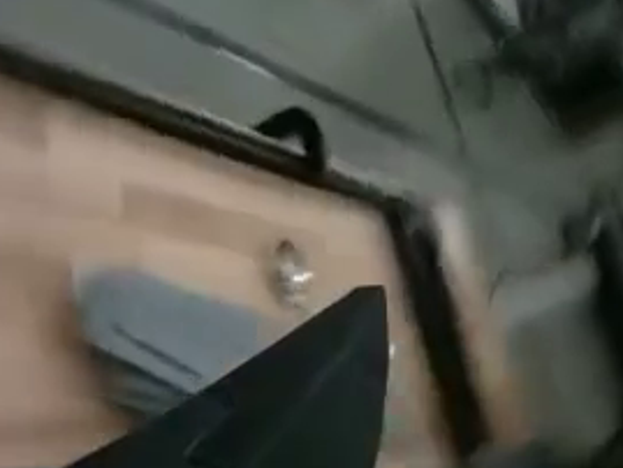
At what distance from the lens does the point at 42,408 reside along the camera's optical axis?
51.6 cm

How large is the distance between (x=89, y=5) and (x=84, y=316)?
1.62 meters

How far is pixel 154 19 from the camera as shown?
218.5 centimetres

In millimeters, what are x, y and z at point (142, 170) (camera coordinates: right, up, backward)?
(-134, 53, -662)

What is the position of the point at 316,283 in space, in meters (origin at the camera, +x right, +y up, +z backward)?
(0.008, -0.051, -0.795)

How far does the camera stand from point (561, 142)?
13.114ft

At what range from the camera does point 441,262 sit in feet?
3.46

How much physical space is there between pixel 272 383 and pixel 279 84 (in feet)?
8.47

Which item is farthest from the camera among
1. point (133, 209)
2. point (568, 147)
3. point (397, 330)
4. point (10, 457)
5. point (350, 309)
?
point (568, 147)

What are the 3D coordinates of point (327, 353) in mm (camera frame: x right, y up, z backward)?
(2, -13, -85)

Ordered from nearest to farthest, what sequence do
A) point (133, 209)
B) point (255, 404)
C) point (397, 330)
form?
1. point (255, 404)
2. point (133, 209)
3. point (397, 330)

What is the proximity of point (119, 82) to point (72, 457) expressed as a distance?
30.4cm

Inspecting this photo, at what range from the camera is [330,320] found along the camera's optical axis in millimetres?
94

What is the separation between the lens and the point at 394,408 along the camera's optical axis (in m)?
0.82

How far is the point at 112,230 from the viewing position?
0.61 m

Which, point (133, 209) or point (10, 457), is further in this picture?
point (133, 209)

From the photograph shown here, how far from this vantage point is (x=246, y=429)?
69 mm

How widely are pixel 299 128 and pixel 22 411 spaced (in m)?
0.44

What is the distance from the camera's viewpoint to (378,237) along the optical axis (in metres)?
0.94

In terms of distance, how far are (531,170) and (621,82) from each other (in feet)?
2.28

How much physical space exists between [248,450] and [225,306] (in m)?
0.61

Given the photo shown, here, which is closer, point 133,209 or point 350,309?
point 350,309

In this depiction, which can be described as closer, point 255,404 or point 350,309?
point 255,404
